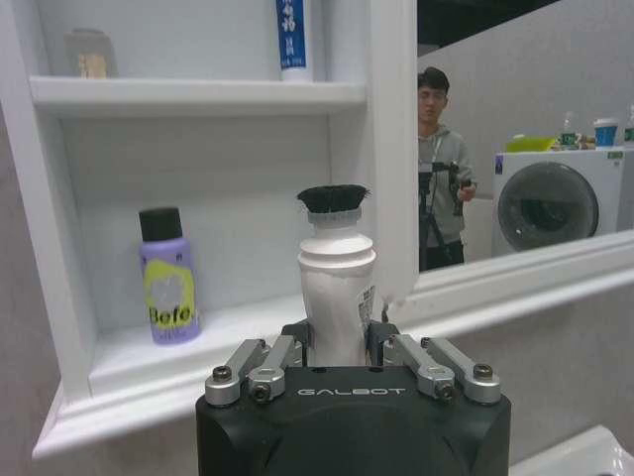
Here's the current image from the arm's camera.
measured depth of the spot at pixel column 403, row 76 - 13 inches
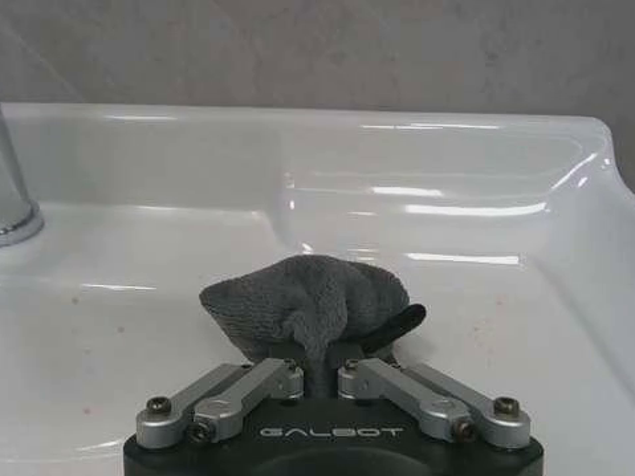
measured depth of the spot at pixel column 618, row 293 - 11 inches
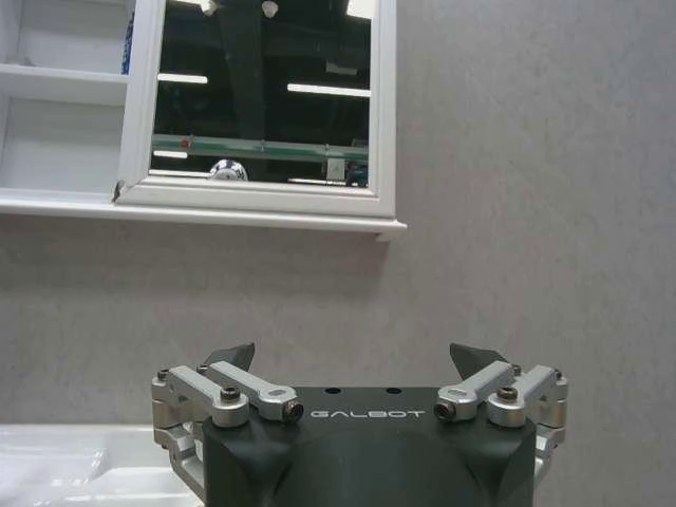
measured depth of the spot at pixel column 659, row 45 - 38 inches
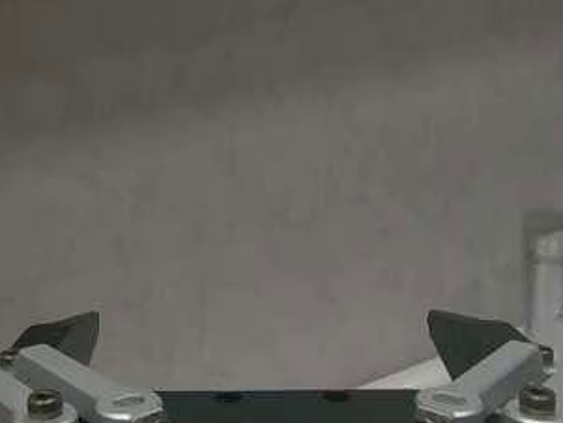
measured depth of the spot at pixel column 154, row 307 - 22 inches
